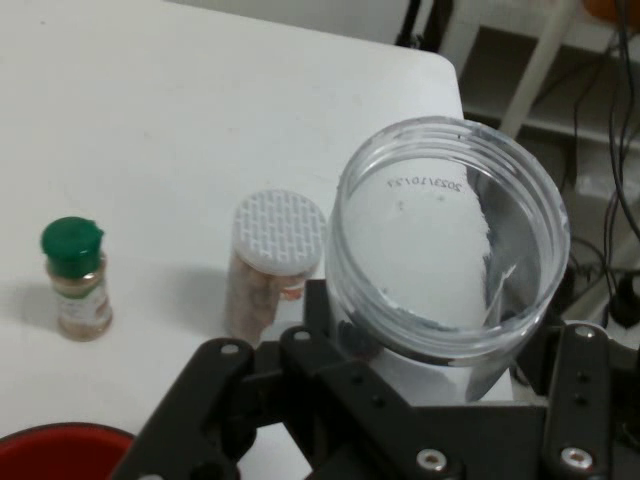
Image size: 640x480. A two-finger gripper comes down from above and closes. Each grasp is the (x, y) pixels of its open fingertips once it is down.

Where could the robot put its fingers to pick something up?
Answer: [[29, 274], [123, 255]]

